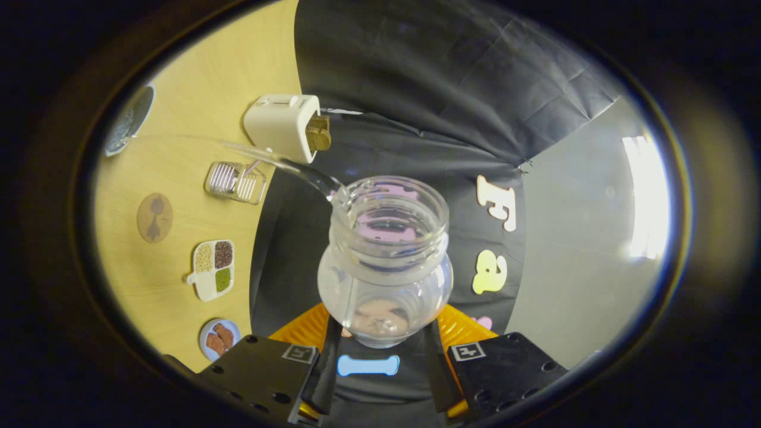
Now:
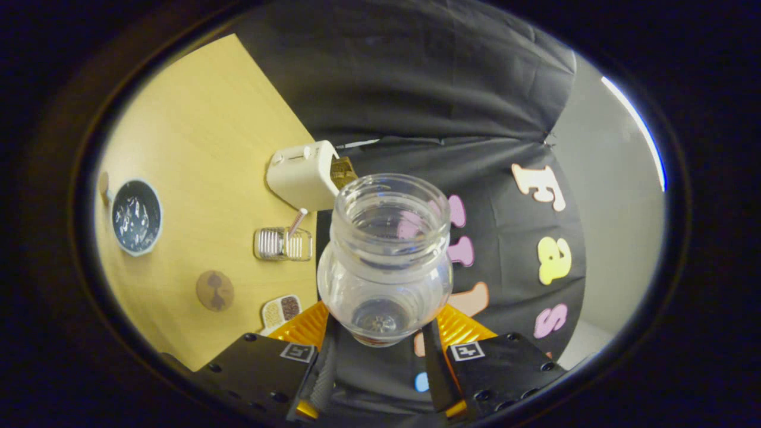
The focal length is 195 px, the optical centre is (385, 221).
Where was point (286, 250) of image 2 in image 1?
[237, 189]
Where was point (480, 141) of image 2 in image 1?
[457, 145]
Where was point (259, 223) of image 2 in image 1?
[220, 155]
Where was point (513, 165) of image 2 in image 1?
[480, 176]
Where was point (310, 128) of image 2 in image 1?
[303, 84]
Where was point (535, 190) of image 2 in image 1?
[492, 205]
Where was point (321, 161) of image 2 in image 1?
[303, 113]
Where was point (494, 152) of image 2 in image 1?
[467, 159]
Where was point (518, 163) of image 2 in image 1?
[485, 176]
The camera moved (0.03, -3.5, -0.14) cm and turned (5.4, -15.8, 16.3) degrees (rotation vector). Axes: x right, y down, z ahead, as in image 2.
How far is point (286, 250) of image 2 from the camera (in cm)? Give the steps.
Same point in image 1: (237, 189)
Lens distortion: too large to triangulate
Estimated depth ≈ 33.5 cm
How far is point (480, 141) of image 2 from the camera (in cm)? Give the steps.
Same point in image 1: (457, 145)
Lens distortion: too large to triangulate
Estimated depth ≈ 84.1 cm
